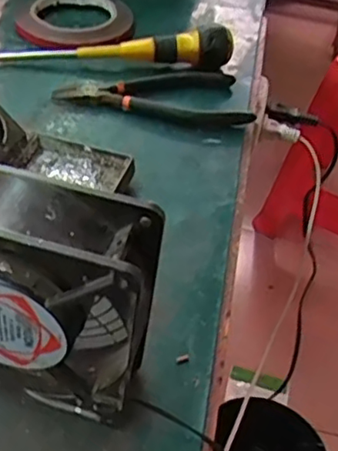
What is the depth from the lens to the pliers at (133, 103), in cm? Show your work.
Edges: (52, 94), (256, 117)
Real size parallel to the image plane ≈ 16.9 cm
Apparent size = √((256 − 52)² + (117 − 94)²) = 205 px
Focal length ≈ 610 px
Depth = focal length × real size / apparent size = 610 × 16.9 / 205 = 50.3 cm
